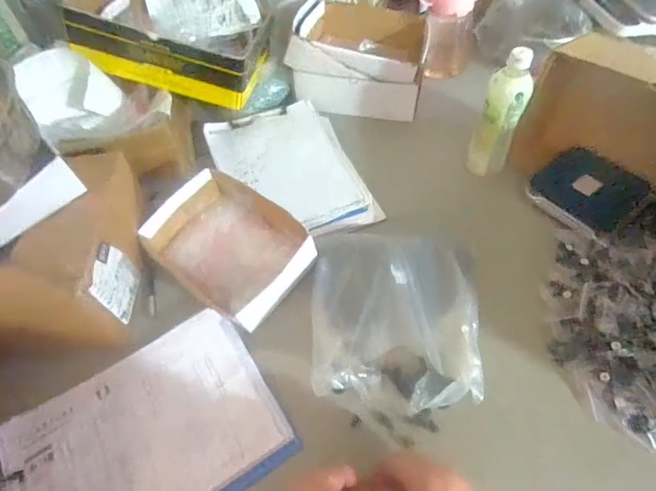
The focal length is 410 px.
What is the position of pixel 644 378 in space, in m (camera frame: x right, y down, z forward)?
(0.372, 0.157, 0.487)

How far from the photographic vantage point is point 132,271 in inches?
23.22

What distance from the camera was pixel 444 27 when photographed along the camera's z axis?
85.7cm

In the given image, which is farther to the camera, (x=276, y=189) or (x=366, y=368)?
(x=276, y=189)

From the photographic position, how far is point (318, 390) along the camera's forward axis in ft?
1.57

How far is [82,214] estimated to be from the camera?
1.860ft

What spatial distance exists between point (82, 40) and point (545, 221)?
807 mm

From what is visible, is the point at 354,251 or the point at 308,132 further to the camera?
the point at 308,132

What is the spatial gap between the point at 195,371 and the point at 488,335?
0.39 metres

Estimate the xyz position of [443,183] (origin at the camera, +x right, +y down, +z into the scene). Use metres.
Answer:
(0.205, -0.110, 0.734)

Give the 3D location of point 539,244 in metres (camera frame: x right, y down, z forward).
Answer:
(0.322, -0.002, 0.631)

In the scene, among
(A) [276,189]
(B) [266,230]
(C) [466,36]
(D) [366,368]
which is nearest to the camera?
(D) [366,368]

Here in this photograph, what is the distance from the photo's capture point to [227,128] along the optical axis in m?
0.79

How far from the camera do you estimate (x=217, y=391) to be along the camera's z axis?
0.53 metres

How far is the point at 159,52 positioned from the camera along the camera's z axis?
673 millimetres

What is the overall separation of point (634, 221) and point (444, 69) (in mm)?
497

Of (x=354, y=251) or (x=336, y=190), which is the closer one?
(x=354, y=251)

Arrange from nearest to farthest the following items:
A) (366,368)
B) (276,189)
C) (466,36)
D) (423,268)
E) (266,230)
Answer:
(366,368)
(423,268)
(266,230)
(276,189)
(466,36)

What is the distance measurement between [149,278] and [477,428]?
0.49m

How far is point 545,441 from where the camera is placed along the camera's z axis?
0.49 metres

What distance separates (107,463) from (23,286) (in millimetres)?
246

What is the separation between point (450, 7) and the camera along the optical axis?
32.96 inches

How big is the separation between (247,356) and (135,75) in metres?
0.52
